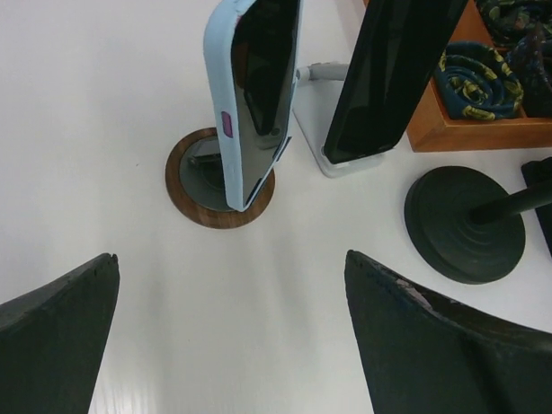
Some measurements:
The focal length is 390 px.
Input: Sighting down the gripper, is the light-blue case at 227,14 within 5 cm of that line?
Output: no
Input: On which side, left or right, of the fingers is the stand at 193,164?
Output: Confirmed: left.
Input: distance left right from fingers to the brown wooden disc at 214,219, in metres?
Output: Probably 0.014 m left.
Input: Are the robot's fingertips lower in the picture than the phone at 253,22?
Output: Yes.
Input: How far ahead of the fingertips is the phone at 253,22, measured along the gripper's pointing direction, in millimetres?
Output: The phone at 253,22 is 72 mm ahead.
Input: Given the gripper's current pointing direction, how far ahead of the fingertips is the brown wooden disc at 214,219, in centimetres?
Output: 11.4 cm more.
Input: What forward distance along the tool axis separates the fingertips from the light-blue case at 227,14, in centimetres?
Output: 6.4 cm from the fingertips.
